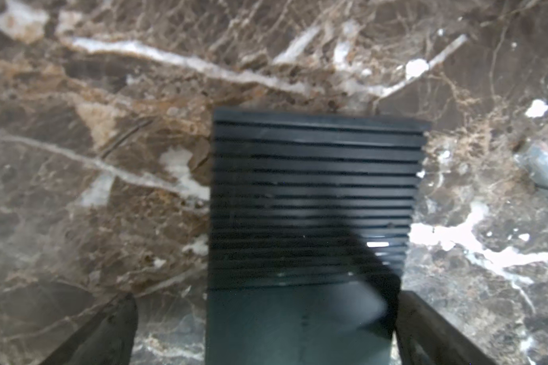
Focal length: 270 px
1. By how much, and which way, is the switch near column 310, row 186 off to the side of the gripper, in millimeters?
right 14 millimeters
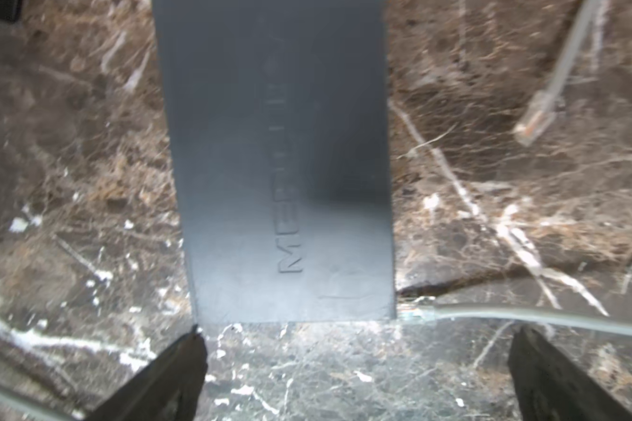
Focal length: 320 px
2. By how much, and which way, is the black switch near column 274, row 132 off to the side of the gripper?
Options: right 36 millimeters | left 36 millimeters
left 36 millimeters
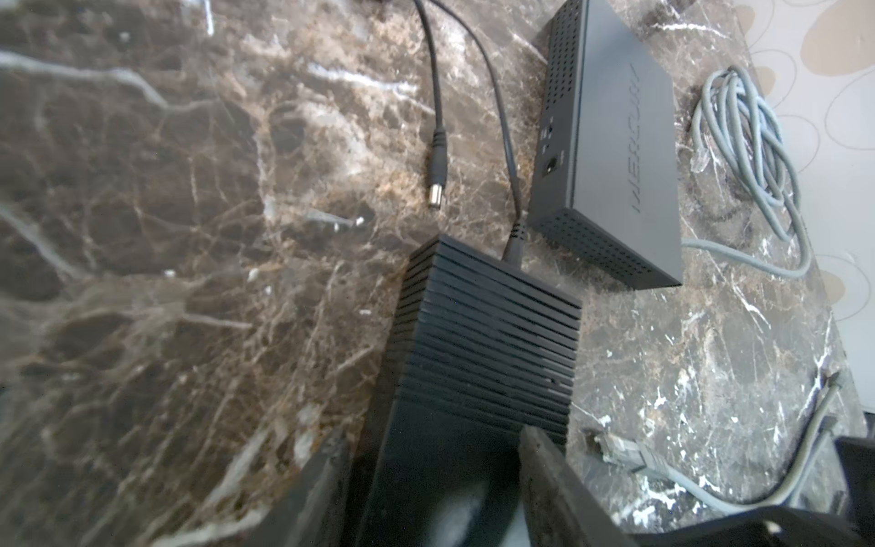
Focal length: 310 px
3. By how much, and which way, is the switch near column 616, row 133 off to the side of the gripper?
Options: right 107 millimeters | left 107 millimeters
right 107 millimeters
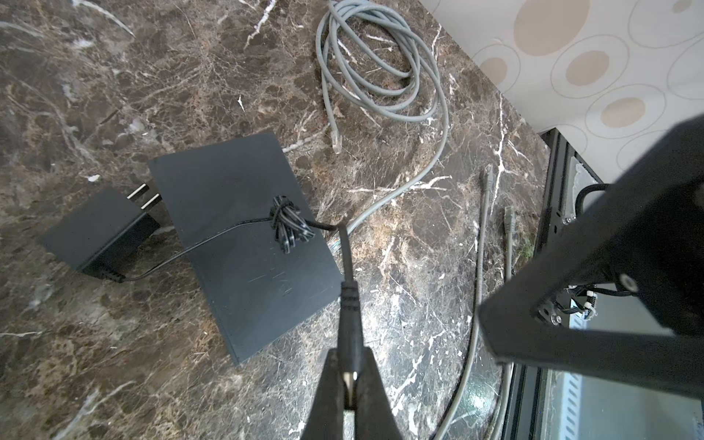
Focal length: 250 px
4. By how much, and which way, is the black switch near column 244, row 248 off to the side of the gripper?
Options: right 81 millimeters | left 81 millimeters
left 81 millimeters
